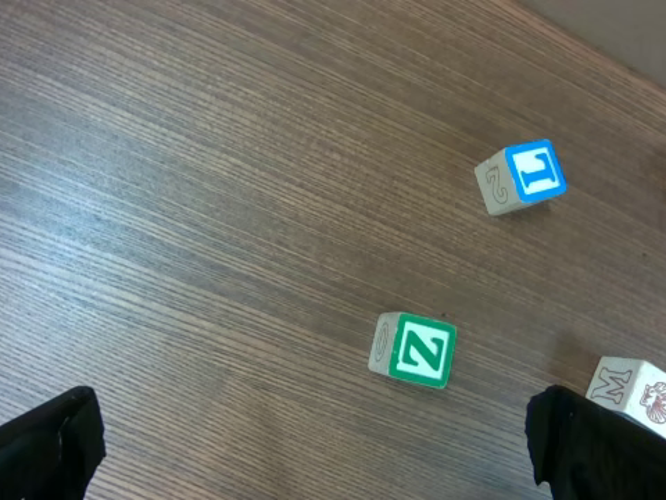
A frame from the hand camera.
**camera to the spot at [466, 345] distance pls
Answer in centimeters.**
The spot at [466, 345] sits 24.9 cm from the camera.

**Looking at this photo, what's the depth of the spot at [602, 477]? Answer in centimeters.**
Relative to the camera, the spot at [602, 477] sits at a depth of 7.7 cm.

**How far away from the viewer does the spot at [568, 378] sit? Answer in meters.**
The distance from the camera to the spot at [568, 378] is 0.258 m.

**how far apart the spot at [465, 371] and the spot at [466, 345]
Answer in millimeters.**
distance from the spot at [465, 371] to the spot at [466, 345] is roughly 14 mm

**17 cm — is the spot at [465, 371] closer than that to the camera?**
no

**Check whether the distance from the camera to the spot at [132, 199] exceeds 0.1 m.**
yes

